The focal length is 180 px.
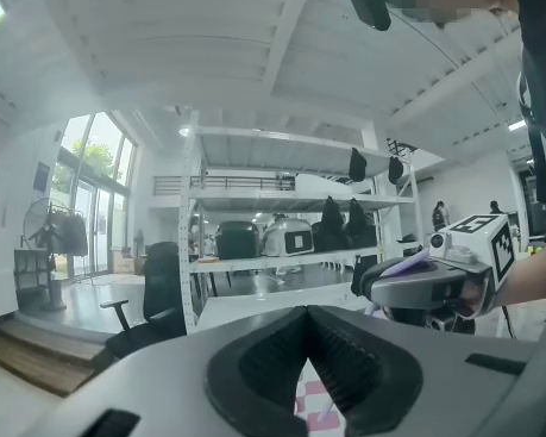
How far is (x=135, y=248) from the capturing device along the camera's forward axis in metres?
4.90

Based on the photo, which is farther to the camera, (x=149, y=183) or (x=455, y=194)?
(x=149, y=183)

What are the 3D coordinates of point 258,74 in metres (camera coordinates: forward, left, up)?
(1.660, 0.199, 1.551)

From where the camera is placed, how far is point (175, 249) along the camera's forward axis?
136.8 cm

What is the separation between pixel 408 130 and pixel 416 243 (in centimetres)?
217.5

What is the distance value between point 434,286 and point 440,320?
0.04 metres

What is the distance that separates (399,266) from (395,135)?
3.09 meters

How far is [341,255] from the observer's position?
45.55 inches

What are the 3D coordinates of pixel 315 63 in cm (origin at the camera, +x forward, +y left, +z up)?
(149.9, -38.9, 162.0)

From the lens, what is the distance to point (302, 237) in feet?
4.07

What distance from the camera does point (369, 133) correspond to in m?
2.08

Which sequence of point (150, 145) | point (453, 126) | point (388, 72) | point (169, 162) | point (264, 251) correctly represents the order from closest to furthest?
point (264, 251) < point (388, 72) < point (453, 126) < point (150, 145) < point (169, 162)

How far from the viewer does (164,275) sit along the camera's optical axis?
131.7cm

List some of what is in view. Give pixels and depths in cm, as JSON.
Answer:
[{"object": "straw", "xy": [405, 266], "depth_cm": 15.5}, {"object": "metal shelf rack", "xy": [274, 235], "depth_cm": 120.7}]

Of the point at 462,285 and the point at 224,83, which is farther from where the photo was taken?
the point at 224,83

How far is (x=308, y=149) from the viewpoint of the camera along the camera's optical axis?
1.35 meters

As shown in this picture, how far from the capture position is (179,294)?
1257 mm

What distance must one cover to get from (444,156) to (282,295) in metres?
4.19
